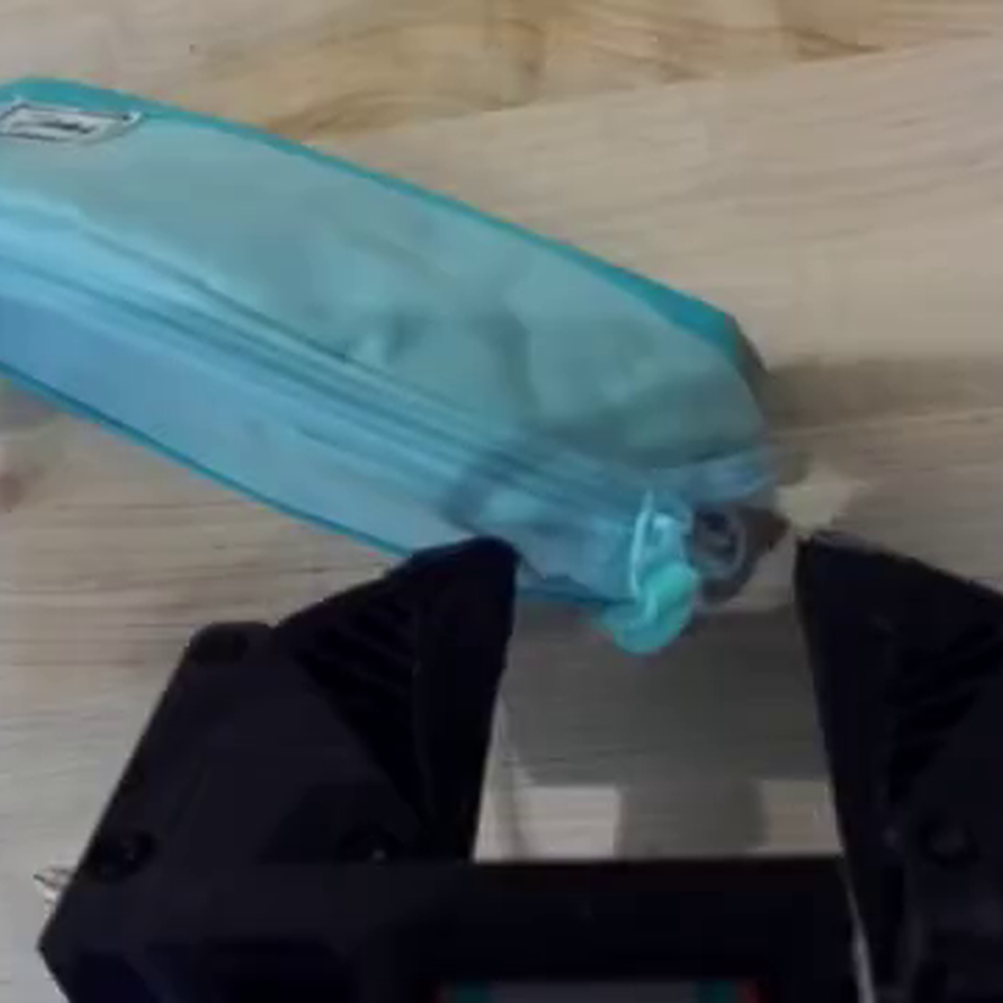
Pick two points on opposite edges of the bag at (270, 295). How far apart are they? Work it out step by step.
True size ~ 7.7 cm
Endpoints: (202, 469), (325, 158)
Size in the image = sqrt((325 - 202)**2 + (469 - 158)**2) = 334 px
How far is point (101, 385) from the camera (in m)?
0.237
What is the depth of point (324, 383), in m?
0.177
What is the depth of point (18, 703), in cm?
28.0
